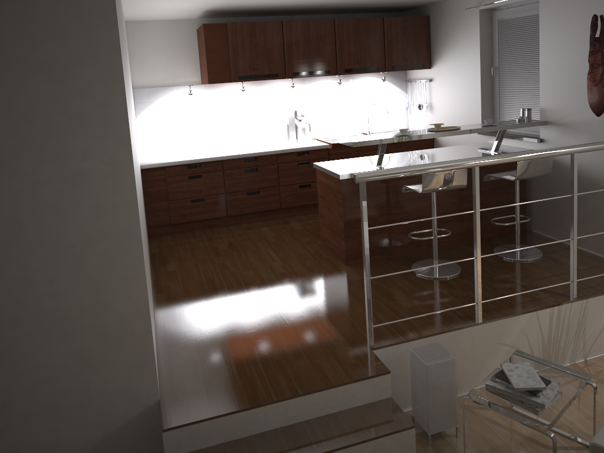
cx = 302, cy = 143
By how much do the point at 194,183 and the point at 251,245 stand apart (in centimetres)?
103

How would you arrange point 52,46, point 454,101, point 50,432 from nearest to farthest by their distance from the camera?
point 52,46 < point 50,432 < point 454,101

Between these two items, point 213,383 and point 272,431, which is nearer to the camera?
point 272,431

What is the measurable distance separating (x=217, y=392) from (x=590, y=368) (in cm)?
249

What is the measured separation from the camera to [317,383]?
108 inches

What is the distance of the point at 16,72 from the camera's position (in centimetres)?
233

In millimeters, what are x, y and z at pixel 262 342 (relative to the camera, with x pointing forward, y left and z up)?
(3195, 243, -1228)

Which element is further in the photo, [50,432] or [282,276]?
[282,276]

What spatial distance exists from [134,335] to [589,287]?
3.06 m

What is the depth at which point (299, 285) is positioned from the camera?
13.2 ft

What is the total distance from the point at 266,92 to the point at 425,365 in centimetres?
416

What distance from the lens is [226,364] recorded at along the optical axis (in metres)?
2.98

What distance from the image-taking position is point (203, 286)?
162 inches

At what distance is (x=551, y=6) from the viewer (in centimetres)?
442

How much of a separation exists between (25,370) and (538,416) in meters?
2.45

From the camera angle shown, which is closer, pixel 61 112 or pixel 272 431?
pixel 61 112

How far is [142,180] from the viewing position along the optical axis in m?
5.43

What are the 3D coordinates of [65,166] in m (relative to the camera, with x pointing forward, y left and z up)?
(2.43, 1.11, -0.11)

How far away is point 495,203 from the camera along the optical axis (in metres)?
4.75

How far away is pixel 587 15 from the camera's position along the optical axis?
13.4 feet

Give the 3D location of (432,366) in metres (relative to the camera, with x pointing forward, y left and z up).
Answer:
(2.80, -0.71, -1.21)

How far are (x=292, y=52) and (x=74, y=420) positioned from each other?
4.11m

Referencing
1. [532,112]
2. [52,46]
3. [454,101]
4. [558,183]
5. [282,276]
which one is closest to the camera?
[52,46]
